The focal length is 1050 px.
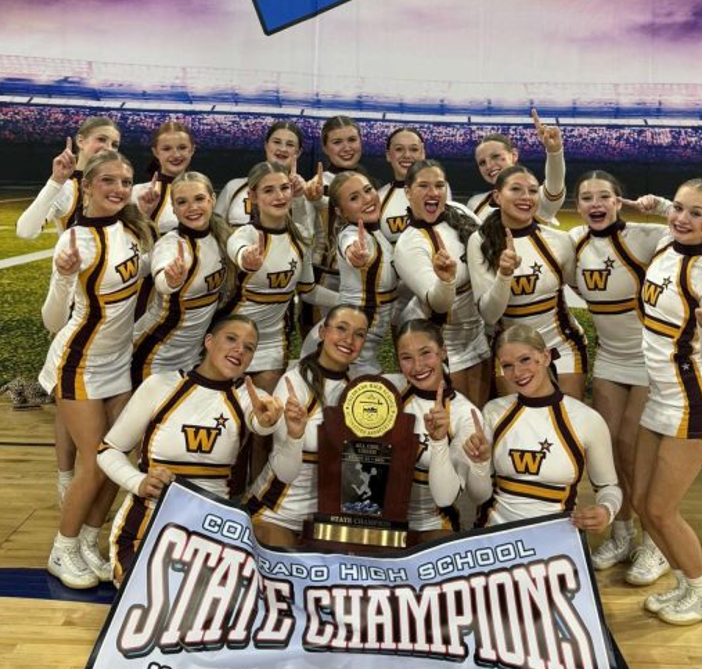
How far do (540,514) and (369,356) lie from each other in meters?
1.21

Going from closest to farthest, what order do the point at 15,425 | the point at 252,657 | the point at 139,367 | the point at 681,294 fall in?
the point at 252,657 < the point at 681,294 < the point at 139,367 < the point at 15,425

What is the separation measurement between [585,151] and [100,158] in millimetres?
4176

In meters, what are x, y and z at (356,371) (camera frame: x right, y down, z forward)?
(0.02, 0.16, 4.43)

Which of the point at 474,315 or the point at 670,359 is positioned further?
the point at 474,315

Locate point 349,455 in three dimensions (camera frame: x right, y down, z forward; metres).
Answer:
(0.00, 0.41, 3.61)

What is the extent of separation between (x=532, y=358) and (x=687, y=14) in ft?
13.9

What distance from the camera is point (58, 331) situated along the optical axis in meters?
4.00

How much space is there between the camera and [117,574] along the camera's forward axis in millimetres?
3756

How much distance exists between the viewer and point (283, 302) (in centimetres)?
439

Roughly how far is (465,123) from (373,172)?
73 centimetres

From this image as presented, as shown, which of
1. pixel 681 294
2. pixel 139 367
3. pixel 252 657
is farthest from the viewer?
pixel 139 367

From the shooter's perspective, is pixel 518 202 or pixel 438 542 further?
pixel 518 202

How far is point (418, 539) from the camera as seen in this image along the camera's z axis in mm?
3742

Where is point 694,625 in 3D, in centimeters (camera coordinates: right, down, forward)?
(124, 105, 376)

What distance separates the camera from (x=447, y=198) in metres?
4.51

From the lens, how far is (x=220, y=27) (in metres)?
6.91

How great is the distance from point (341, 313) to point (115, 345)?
2.89 ft

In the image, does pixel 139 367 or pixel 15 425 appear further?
pixel 15 425

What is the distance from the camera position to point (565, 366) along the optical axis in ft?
13.7

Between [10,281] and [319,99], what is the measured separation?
2.46m

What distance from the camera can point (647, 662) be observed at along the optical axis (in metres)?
3.47

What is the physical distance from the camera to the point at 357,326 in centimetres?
377
